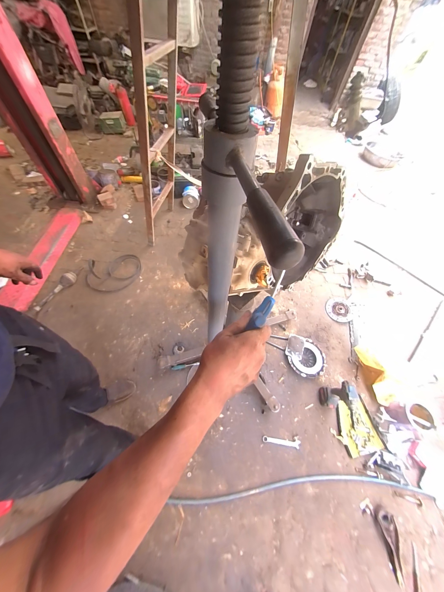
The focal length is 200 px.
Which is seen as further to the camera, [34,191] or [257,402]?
[34,191]

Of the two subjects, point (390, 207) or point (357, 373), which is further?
point (390, 207)

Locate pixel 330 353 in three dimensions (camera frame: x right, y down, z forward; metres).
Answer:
(0.697, 0.368, 1.269)

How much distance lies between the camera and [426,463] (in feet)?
3.020

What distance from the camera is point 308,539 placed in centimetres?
80.5

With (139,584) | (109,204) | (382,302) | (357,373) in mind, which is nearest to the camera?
(139,584)

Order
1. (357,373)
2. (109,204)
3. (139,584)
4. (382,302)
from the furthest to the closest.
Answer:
(109,204) → (382,302) → (357,373) → (139,584)

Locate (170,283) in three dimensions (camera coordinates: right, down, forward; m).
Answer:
(-0.401, -0.102, 1.549)

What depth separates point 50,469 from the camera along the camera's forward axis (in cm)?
47.0

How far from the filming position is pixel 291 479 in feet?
2.996

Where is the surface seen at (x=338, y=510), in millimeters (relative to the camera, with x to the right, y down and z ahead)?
(498, 916, 845)

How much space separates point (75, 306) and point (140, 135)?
117.9cm

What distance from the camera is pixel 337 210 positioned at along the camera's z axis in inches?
21.67

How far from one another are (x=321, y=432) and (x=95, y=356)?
1.384 metres

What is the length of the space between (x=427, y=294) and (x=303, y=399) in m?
1.320

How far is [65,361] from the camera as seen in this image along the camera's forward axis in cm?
61.2

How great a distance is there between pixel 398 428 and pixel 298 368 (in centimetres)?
55.4

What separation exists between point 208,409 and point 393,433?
132.7 centimetres

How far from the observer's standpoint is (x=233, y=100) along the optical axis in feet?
0.504

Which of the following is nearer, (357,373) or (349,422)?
(349,422)

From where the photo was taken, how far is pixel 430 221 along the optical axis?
197.8 centimetres

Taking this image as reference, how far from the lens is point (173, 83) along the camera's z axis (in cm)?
121.5

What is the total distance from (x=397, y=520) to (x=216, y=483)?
75.5 cm
